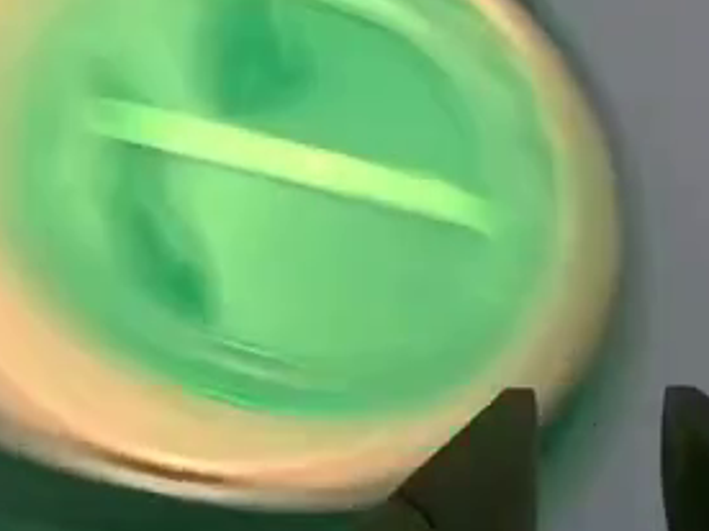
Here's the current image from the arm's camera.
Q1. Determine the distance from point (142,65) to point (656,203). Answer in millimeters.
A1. 184 mm

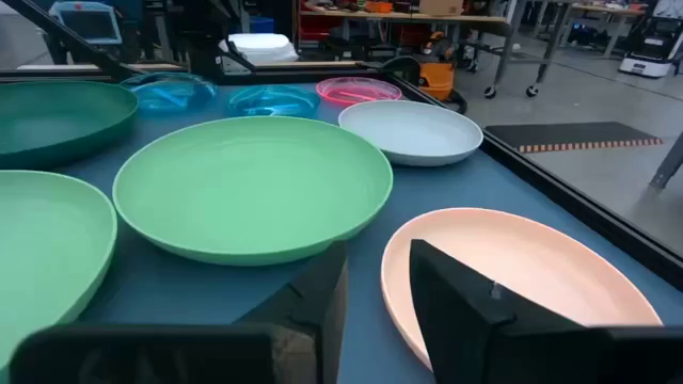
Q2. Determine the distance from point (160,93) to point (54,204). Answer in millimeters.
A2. 334 mm

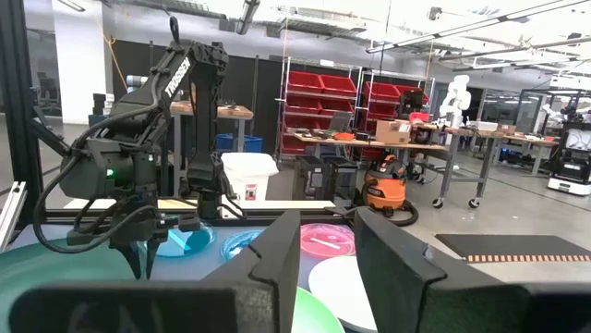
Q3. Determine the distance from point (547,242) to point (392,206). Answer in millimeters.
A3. 1479 mm

